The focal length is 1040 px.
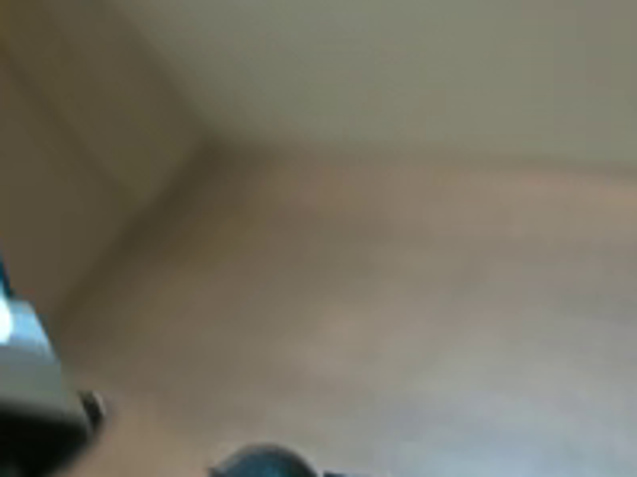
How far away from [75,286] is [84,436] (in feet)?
2.534

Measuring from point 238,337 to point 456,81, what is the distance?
10.01 inches

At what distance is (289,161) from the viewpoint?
942 millimetres

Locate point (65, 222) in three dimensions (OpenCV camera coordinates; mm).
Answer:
(-238, -16, 977)

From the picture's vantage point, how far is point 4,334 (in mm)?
236

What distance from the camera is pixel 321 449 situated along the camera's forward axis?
0.668 m

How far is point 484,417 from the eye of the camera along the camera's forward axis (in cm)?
61.5

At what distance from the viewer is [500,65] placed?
683mm

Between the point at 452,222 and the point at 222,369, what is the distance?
202mm

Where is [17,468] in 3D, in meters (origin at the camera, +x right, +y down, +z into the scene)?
(-0.067, 0.051, 0.234)

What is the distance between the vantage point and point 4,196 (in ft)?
3.081

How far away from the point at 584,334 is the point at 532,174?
0.528ft

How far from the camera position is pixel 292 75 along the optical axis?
0.868 m

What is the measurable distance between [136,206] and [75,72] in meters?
0.145

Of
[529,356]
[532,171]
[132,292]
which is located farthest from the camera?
[132,292]

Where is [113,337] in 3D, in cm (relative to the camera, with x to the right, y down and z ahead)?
(-17.5, 8.3, 89.7)

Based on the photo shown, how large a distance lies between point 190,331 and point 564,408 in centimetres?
34.8

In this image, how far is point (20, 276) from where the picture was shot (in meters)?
0.958

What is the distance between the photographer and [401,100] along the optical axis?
796 mm

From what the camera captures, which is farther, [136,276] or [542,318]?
[136,276]

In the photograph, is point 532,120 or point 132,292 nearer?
point 532,120

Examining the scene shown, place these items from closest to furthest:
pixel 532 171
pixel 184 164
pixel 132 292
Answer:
1. pixel 532 171
2. pixel 132 292
3. pixel 184 164
